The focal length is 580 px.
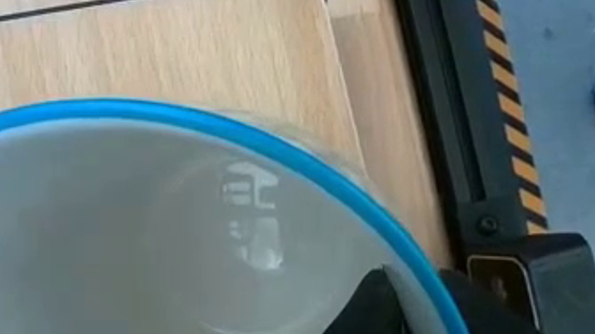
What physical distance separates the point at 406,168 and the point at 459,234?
0.114 ft

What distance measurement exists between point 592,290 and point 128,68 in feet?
0.540

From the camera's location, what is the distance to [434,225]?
0.770 feet

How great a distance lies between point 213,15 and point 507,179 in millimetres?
132

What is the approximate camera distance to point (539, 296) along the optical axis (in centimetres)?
17.2

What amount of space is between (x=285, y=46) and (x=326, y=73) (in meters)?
0.016

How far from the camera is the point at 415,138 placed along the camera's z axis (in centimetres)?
23.9

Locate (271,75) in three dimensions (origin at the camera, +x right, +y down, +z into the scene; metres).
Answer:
(-0.008, -0.030, 0.191)

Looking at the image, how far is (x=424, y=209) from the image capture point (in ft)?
0.772

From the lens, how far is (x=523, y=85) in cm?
109.3

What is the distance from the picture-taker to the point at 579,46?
1105 millimetres

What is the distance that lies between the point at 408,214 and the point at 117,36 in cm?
12.7

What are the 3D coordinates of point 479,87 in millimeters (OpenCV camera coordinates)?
(77, -34, 237)

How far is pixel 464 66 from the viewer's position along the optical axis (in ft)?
0.781

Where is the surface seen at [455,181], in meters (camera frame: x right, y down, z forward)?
(0.065, 0.006, 0.231)

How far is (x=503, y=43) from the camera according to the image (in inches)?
42.36

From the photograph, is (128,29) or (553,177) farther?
(553,177)

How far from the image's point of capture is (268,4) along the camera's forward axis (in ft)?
0.634

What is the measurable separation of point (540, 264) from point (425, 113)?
88mm
